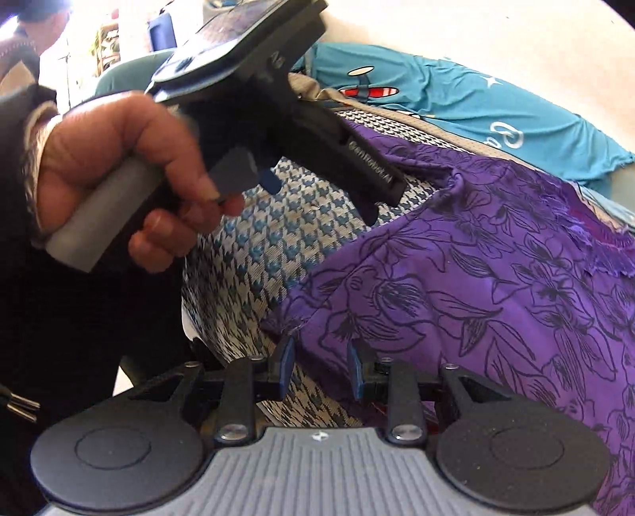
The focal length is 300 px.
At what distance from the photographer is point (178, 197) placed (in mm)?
129

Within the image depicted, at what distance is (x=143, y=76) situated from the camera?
0.412m

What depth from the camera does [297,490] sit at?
1.62 inches

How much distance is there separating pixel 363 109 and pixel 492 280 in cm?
56.5

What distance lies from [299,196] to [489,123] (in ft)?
1.564

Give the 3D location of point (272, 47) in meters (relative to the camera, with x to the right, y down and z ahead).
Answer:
(-0.021, -0.101, 0.102)

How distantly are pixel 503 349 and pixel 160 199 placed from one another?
22.8 cm

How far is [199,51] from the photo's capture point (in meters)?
0.106

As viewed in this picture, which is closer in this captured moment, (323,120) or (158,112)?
(158,112)

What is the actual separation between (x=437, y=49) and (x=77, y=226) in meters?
0.818

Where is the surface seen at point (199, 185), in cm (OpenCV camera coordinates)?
(-5.3, -3.9, 11.9)

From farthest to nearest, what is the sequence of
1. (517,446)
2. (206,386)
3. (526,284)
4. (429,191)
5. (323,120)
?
(429,191), (526,284), (323,120), (206,386), (517,446)

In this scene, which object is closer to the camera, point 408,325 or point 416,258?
point 408,325

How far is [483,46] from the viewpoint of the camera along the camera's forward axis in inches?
18.07

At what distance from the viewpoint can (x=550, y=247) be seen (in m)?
0.280

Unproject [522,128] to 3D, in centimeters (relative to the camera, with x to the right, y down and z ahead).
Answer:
(41.3, -29.9, 44.2)

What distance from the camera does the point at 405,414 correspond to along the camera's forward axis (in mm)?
63

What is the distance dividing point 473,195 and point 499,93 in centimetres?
33.9

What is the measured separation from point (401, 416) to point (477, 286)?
0.196 meters

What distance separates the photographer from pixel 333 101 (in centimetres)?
64.7

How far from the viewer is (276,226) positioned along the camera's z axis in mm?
276

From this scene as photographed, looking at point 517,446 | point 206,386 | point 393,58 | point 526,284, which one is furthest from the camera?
point 393,58

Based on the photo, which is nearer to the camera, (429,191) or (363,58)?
(429,191)
